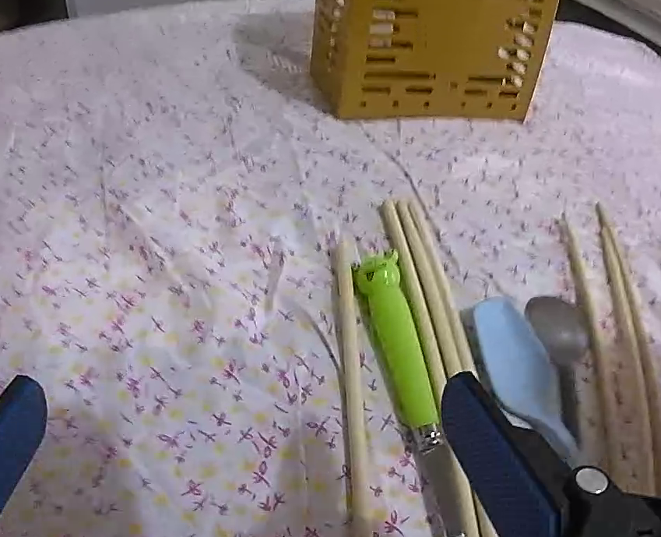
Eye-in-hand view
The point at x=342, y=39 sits 26cm from the camera.
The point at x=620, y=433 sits 18cm from the camera.
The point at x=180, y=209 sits 22cm from the camera.
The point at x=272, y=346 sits 19cm from the camera.
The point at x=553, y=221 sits 26cm from the camera.
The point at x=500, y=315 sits 20cm from the camera.
